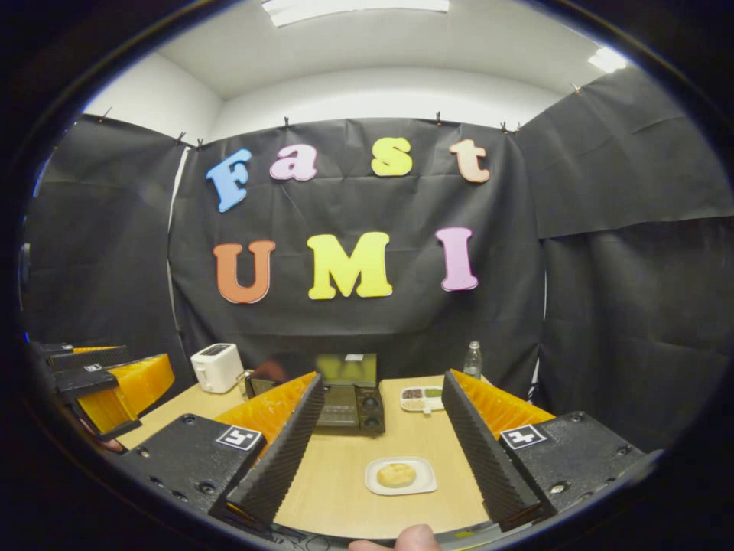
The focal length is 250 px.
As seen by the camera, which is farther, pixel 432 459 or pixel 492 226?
pixel 492 226

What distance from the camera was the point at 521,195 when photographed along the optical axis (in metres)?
1.042

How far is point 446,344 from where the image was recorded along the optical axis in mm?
991

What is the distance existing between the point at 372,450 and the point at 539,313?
1008mm

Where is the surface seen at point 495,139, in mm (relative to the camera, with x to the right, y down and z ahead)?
(741, -923, 1097)

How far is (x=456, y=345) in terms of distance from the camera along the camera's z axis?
3.246 ft

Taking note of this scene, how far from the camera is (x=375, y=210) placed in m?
1.077

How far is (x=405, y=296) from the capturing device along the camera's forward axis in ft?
3.334

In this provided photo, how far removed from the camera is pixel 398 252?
1.049 metres

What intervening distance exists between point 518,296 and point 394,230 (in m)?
0.673

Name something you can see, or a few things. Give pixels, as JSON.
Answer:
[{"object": "small white plate", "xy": [401, 476]}]

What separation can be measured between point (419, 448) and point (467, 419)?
1.775 ft

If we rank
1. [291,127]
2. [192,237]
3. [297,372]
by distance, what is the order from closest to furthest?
[297,372], [192,237], [291,127]

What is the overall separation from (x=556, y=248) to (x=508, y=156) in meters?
0.651

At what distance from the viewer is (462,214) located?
1.054 metres

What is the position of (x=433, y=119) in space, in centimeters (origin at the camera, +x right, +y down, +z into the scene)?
(37.8, -105.7, 113.7)

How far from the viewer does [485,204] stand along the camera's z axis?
3.423 ft
